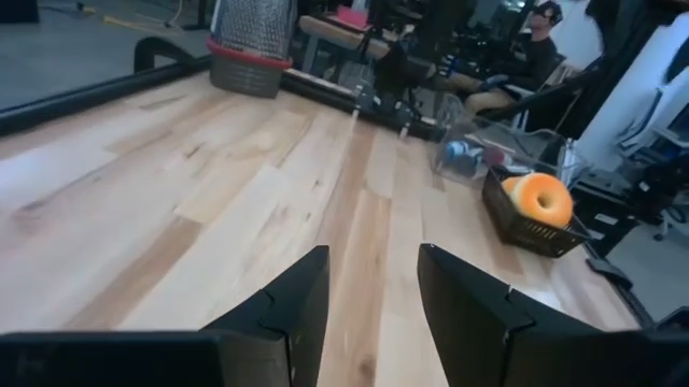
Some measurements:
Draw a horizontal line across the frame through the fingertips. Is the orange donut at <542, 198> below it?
No.

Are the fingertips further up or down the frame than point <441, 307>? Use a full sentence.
In the frame, the fingertips appear further up.

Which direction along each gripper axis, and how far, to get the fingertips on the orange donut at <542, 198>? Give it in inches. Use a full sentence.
It's 9.7 inches to the right, 4.0 inches down and 13.1 inches forward.

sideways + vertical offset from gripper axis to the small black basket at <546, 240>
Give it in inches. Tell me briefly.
It's 10.0 inches to the right and 6.1 inches down.

